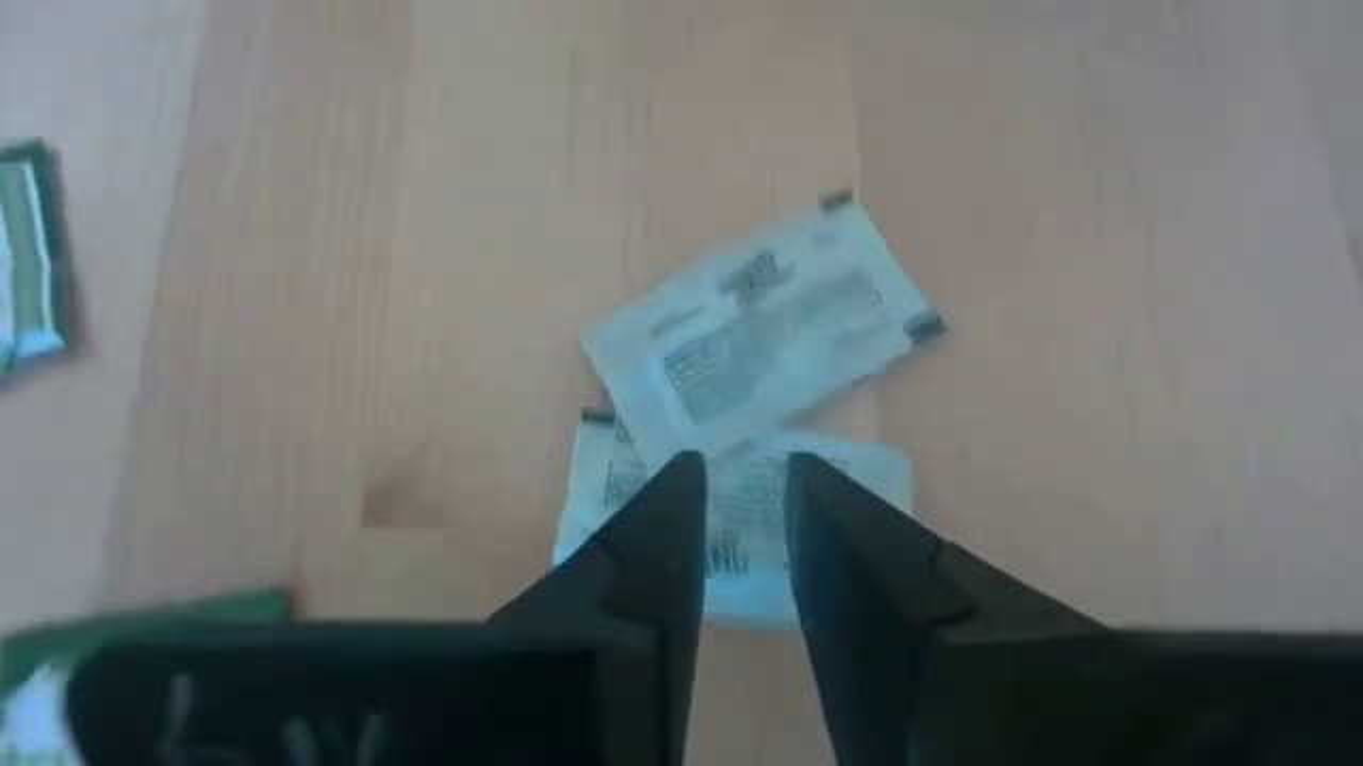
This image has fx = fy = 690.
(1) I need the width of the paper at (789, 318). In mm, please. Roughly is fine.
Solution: About 35 mm, judging by the image.
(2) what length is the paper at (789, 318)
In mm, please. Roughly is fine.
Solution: I'd say 62 mm.
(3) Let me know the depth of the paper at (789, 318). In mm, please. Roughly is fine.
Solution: The depth is 132 mm.
